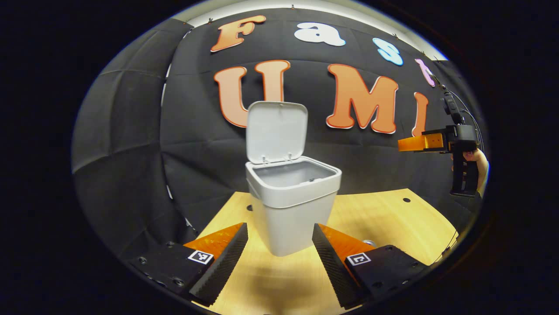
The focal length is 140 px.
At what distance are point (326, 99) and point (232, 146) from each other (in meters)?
0.460

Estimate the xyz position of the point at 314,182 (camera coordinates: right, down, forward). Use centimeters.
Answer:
(7.4, 5.3, 29.2)

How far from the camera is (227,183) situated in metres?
0.710

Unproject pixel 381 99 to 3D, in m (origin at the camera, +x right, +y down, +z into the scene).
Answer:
(0.442, -0.300, 0.437)

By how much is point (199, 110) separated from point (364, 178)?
0.890 m

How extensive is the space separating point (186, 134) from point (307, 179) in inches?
22.44

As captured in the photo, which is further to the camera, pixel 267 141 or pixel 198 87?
pixel 198 87

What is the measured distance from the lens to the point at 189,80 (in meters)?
0.456

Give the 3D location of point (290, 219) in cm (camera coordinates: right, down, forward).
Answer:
(2.3, 15.4, 29.5)

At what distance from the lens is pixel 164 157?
51.8 centimetres

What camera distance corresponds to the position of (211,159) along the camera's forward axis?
1.999 feet

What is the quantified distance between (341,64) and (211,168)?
0.800m

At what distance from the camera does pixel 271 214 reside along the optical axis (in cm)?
28.6

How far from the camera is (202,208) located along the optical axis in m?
0.686

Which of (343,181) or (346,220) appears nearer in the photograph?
(346,220)

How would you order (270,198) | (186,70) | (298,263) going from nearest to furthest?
(270,198) → (298,263) → (186,70)

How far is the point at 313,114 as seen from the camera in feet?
1.674

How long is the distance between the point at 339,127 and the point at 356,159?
19.4 centimetres

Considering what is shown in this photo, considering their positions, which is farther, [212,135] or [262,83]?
[212,135]

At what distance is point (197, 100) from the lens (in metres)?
0.501

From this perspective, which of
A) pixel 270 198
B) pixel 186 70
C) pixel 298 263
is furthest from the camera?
pixel 186 70

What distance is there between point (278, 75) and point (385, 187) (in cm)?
86.5

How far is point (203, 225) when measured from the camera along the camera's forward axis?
704 millimetres
